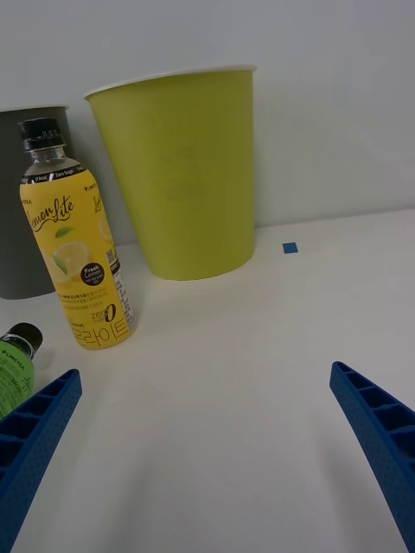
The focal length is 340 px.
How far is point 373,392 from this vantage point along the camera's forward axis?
12.7 cm

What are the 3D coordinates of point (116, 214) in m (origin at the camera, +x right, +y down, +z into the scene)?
(-0.155, -0.108, 0.585)

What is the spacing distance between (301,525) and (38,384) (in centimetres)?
23.7

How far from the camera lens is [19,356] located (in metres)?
0.261

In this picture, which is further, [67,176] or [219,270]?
[219,270]

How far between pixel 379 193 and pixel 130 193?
1.324ft

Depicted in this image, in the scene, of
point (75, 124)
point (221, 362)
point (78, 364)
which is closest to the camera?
point (221, 362)

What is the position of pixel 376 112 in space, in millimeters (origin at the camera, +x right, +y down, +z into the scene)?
(252, -244, 498)

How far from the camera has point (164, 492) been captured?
0.195 m

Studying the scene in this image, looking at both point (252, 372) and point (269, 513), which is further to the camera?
point (252, 372)

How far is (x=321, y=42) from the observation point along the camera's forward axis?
46.1cm

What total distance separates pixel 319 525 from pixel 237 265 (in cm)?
31.4

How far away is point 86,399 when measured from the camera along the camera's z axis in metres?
0.273

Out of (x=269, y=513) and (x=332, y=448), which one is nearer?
(x=269, y=513)

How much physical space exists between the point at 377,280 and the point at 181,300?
0.219 m

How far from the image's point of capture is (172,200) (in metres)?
0.385

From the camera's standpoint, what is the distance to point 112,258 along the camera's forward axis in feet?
1.025

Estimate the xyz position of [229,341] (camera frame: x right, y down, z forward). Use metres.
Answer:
(0.021, 0.059, 0.313)

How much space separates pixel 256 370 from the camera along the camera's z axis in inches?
10.79

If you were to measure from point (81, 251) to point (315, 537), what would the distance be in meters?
0.252

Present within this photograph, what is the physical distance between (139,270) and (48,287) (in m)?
0.125

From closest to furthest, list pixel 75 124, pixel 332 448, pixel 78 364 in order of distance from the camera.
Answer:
pixel 332 448 → pixel 78 364 → pixel 75 124

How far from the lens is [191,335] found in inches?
13.01
